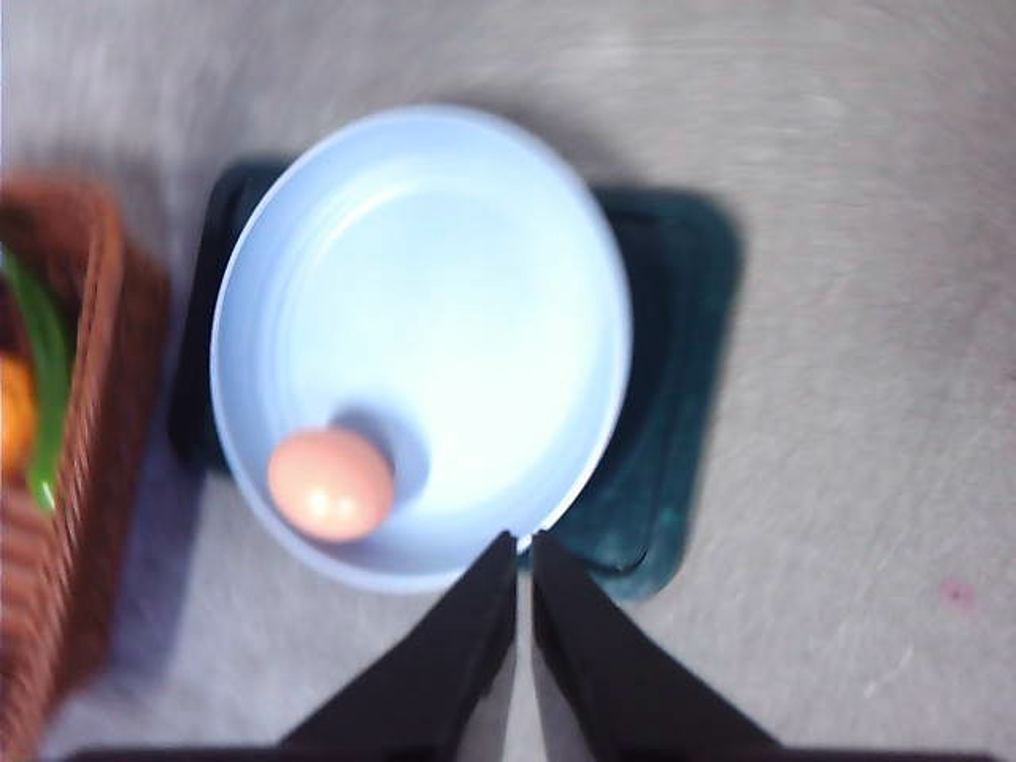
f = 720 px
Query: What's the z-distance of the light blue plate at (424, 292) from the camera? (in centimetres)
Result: roughly 32.1 centimetres
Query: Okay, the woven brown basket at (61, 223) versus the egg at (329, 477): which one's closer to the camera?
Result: the egg
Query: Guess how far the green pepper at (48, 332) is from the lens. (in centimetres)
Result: roughly 38.1 centimetres
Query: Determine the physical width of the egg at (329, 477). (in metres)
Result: roughly 0.051 metres
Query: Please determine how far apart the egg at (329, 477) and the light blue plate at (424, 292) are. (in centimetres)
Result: roughly 9.1 centimetres
